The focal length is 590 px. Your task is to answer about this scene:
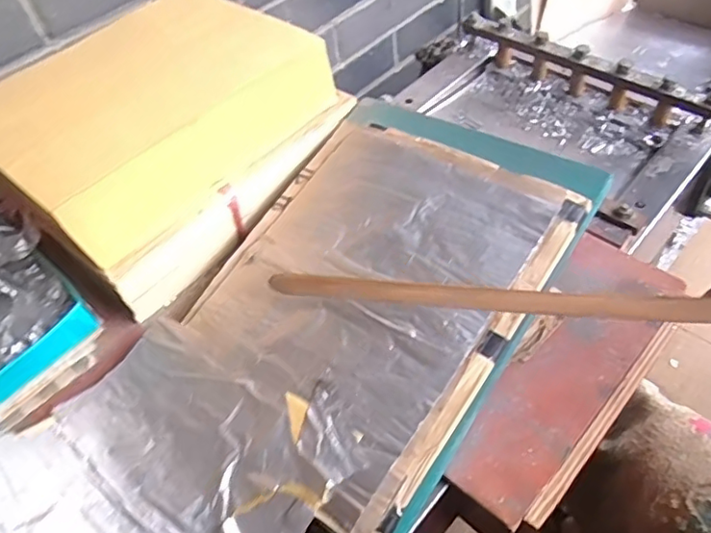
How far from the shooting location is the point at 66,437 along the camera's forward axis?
40.2 centimetres

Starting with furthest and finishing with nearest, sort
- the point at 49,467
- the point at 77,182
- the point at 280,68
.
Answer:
the point at 280,68, the point at 77,182, the point at 49,467

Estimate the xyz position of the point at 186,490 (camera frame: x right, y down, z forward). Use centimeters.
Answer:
(-10.6, 14.1, 38.1)

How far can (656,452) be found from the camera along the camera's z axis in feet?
1.586

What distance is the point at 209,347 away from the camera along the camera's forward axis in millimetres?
437

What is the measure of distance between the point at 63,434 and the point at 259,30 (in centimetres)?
34.7

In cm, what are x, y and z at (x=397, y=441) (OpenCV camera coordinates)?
(2.6, 10.7, 36.2)

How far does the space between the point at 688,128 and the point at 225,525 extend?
548mm

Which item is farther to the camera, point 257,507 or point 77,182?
point 77,182

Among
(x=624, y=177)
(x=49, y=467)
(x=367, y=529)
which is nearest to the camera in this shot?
(x=367, y=529)

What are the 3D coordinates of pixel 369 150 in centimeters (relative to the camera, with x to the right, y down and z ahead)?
(1.3, -9.7, 49.5)

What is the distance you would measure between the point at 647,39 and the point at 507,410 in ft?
2.040

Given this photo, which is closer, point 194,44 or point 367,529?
point 367,529

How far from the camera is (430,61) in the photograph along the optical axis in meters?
0.759

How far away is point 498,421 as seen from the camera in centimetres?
39.3

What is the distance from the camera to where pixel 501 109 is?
2.114ft

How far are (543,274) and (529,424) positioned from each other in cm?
10.2

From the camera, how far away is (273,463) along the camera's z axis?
1.237 ft

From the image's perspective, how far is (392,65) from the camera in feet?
3.133

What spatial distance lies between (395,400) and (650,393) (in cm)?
28.8

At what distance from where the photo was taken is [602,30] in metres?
0.775

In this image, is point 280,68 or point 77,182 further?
point 280,68
